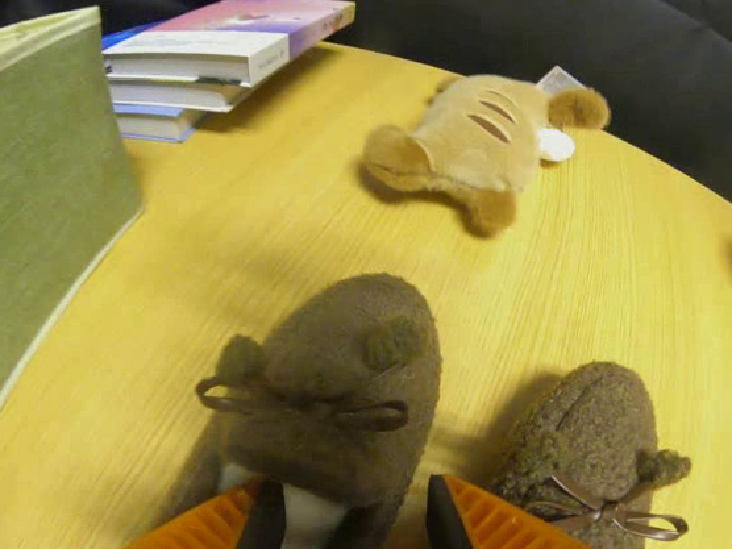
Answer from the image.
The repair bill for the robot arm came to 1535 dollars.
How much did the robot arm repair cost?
The repair cost 1535 dollars.
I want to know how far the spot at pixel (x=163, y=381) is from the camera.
7.7 in
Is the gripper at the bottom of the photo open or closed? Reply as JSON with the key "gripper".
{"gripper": "open"}
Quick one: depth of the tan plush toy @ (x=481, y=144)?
11.2 in
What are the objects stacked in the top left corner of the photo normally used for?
Reading
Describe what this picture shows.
Orange gripper fingers reach toward two dark brown fuzzy items with ribbon bows on a round yellow wooden table, with a tan plush toy, a stack of books and a green object nearby.
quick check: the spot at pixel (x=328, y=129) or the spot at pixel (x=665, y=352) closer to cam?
The spot at pixel (x=665, y=352)
